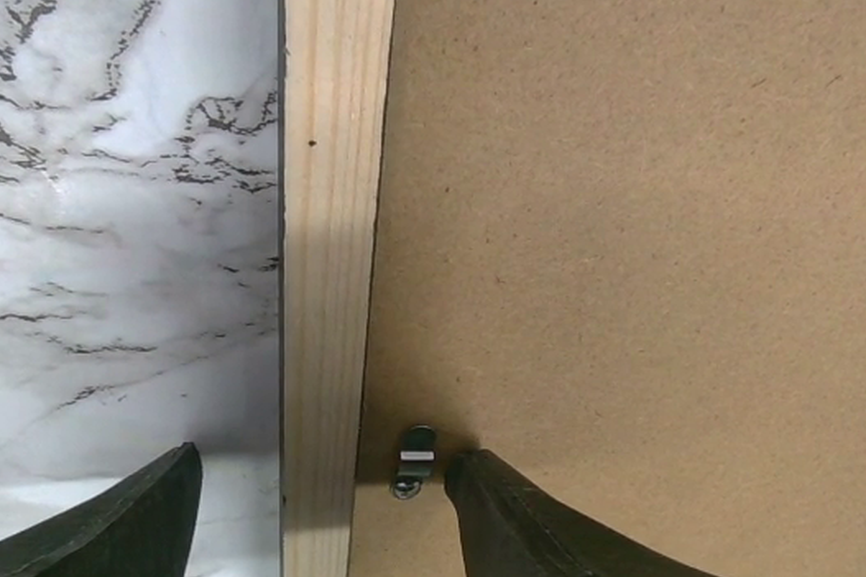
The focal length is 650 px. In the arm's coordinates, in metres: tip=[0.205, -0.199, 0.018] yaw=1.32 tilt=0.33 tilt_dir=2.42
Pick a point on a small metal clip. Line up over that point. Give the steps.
Small metal clip: pixel (418, 441)
Going straight down, the gripper lands at: (331, 465)
Error right in the image: about 0.019 m
Error up in the image: about 0.007 m
Image right, in the arm's axes = (cos(yaw), sin(yaw)) = (cos(1.32), sin(1.32)) = (0.248, 0.969)
Image up, in the arm's axes = (-sin(yaw), cos(yaw)) = (-0.969, 0.248)
Move = error right * image right + error up * image up = 0.019 * (0.248, 0.969) + 0.007 * (-0.969, 0.248) = (-0.002, 0.020) m
Target = tip + move = (0.205, -0.199) + (-0.002, 0.020) = (0.203, -0.179) m
Length of the move = sqrt((-0.002)^2 + 0.020^2) = 0.02010 m
Lined up to begin with (within 0.02 m)? 0.02010 >= 0.02, so no
